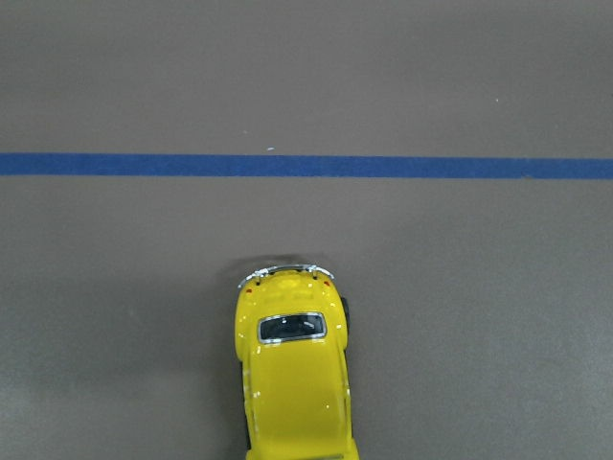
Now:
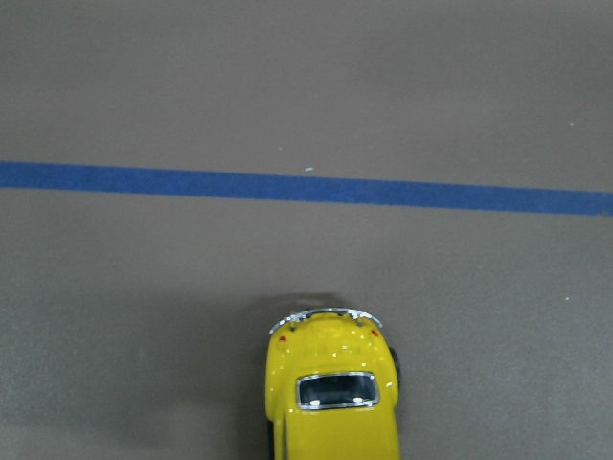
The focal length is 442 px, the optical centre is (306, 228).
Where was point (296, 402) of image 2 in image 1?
[257, 338]
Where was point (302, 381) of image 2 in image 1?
[263, 322]
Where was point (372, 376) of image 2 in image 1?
[321, 315]
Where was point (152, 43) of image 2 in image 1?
[135, 51]
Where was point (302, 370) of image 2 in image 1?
[263, 313]
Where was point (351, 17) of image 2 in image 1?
[304, 20]
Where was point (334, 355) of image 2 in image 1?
[291, 300]
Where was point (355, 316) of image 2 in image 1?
[310, 270]
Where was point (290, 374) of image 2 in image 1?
[254, 318]
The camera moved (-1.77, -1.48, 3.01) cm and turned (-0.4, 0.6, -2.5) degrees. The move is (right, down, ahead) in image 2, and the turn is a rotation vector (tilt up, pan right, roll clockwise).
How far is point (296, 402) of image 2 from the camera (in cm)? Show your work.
Same point in image 1: (257, 338)
Lens distortion: small
Corrected for the turn = (257, 338) rotated by (0.4, -0.6, 2.5) degrees = (248, 333)
Disparity in y = 333 − 402 = -69 px
Pixels from centre = 333 − 228 = 105 px
Depth = (focal length × move down − pixels from centre × move ahead) / disparity = (442 × (-1.48) − 105 × 3.01) / (-69) = (-654.16 − 316.05) / (-69) = -970.21 / (-69) = 14.1 cm
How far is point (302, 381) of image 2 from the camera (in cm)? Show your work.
Same point in image 1: (263, 322)
Lens distortion: small
Corrected for the turn = (263, 322) rotated by (0.4, -0.6, 2.5) degrees = (254, 317)
Disparity in y = 317 − 381 = -64 px
Pixels from centre = 317 − 228 = 89 px
Depth = (focal length × move down − pixels from centre × move ahead) / disparity = (442 × (-1.48) − 89 × 3.01) / (-64) = (-654.16 − 267.89) / (-64) = -922.05 / (-64) = 14.4 cm
